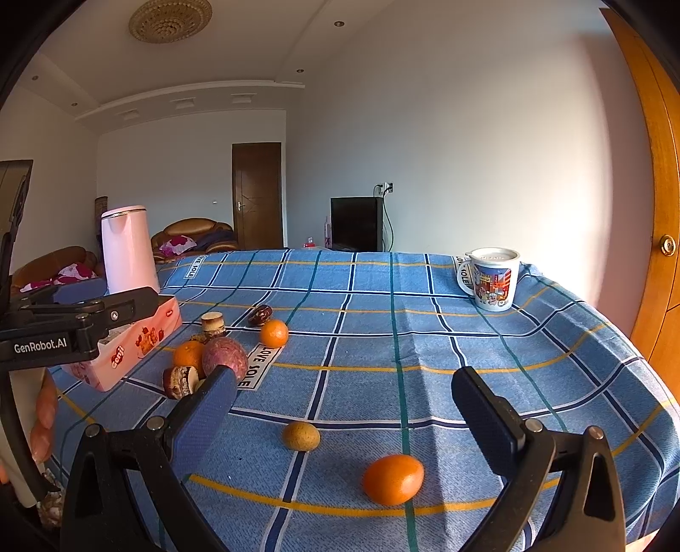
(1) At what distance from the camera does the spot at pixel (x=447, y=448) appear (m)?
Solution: About 0.161 m.
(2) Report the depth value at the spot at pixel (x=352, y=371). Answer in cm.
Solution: That's 26.4 cm.
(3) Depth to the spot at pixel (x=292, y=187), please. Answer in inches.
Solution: Roughly 157.5 in.
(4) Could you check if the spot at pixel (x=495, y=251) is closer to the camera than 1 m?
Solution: Yes
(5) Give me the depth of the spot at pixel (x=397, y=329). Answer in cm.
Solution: Roughly 35.4 cm.
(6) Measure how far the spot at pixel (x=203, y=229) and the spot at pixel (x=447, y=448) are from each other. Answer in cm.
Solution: Around 405.5 cm, point to point.
